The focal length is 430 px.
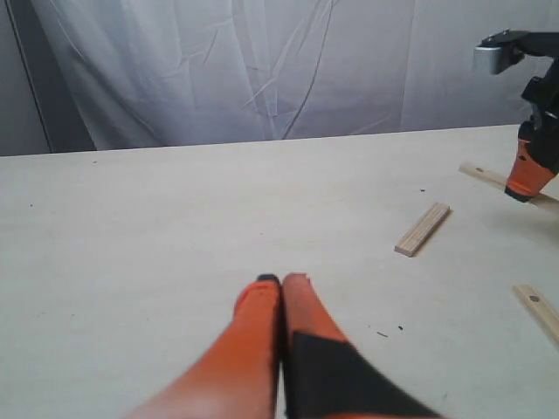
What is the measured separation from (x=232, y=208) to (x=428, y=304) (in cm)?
24.9

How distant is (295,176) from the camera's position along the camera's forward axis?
1.951ft

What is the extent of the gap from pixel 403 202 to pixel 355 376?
48.2cm

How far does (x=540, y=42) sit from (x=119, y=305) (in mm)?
420

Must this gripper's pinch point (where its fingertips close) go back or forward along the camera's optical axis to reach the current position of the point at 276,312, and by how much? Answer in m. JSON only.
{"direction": "back", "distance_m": 0.025}

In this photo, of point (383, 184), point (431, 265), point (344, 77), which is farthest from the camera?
point (344, 77)

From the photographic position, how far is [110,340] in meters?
0.351

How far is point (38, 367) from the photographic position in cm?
32.8

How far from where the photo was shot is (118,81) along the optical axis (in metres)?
0.840

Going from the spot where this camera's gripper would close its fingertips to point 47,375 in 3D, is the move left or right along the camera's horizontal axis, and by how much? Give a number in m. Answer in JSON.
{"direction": "left", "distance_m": 0.172}

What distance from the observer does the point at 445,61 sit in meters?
0.809

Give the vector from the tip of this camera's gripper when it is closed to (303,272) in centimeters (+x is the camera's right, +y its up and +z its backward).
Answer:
(2.3, -4.9, -29.9)

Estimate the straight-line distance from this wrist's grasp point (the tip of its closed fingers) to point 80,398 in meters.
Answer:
0.260

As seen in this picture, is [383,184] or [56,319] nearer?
[56,319]

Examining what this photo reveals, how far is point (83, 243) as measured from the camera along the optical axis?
46.6cm

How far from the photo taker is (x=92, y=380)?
31.8 centimetres

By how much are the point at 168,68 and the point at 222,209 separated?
1.258 ft

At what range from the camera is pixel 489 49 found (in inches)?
14.55

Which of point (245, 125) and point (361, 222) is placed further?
point (245, 125)

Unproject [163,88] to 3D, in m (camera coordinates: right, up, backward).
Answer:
(-0.215, 0.191, -0.811)

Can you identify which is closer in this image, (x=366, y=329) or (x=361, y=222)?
(x=366, y=329)

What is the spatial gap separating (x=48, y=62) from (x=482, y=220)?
83.7cm

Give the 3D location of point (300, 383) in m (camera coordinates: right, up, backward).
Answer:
(0.004, -0.031, -0.070)

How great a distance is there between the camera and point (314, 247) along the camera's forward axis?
17.89 inches

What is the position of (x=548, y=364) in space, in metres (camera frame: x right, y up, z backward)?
(0.202, -0.130, -0.324)

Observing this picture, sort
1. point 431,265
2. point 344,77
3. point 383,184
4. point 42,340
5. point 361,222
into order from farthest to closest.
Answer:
1. point 344,77
2. point 383,184
3. point 361,222
4. point 431,265
5. point 42,340

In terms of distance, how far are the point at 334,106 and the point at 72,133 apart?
58.3 centimetres
